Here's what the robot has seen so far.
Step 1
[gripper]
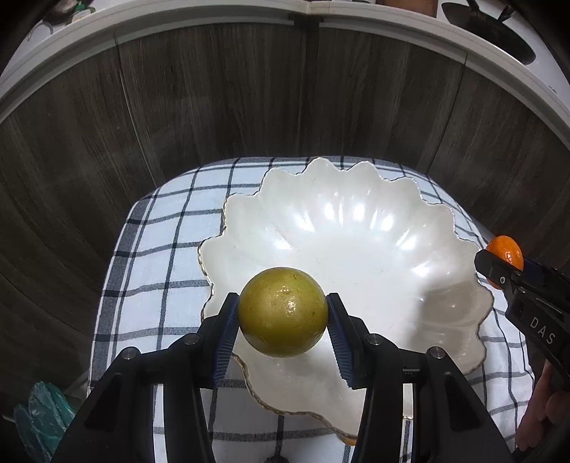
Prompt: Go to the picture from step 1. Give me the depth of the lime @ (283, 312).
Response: 0.091 metres.

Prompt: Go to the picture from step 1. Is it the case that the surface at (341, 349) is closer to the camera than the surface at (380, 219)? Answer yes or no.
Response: Yes.

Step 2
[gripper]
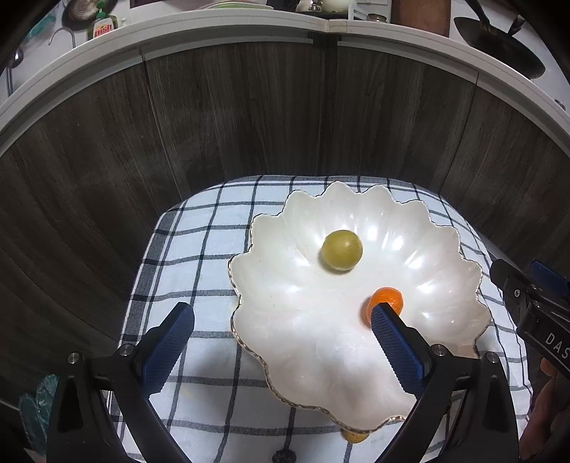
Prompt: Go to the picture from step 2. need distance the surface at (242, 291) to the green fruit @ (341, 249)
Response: 0.118 metres.

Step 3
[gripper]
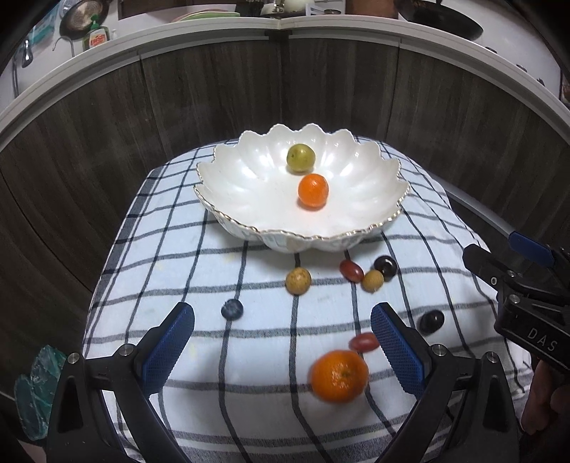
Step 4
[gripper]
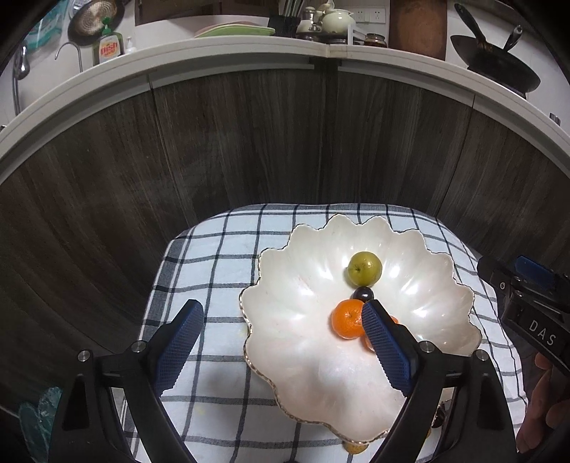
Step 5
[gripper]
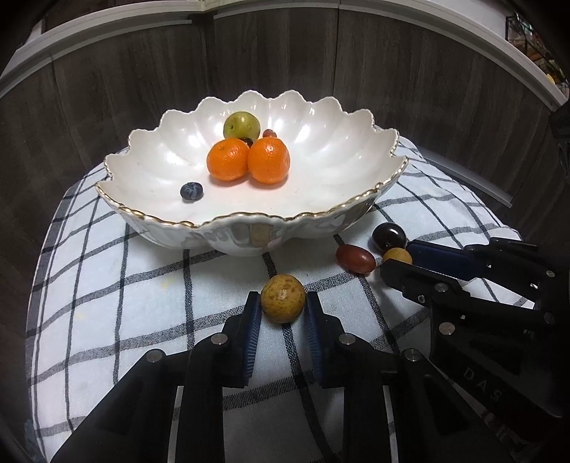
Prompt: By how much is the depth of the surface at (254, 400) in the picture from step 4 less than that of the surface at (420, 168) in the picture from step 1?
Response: 0.225 metres.

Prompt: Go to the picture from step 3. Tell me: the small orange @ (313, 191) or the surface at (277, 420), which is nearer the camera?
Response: The surface at (277, 420).

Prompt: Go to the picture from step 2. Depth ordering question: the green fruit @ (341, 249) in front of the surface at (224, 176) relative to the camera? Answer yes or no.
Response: Yes.

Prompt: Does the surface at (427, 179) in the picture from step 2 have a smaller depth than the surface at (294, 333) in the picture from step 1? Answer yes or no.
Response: No.

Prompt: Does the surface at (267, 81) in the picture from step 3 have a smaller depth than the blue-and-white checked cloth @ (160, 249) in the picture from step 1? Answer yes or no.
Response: No.

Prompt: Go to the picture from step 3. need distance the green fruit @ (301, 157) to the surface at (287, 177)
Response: 0.042 metres.

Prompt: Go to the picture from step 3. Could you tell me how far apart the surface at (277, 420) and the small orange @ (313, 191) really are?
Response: 0.257 metres.

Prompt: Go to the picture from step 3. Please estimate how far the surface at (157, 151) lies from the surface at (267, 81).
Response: 0.412 metres.

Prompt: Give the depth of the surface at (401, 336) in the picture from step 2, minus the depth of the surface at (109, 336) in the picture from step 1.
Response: -0.094 metres.

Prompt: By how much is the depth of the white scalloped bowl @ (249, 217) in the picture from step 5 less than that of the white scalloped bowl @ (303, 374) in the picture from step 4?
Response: 0.120 metres.

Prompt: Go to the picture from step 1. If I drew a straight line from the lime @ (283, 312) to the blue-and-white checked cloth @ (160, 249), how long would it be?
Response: 0.218 metres.

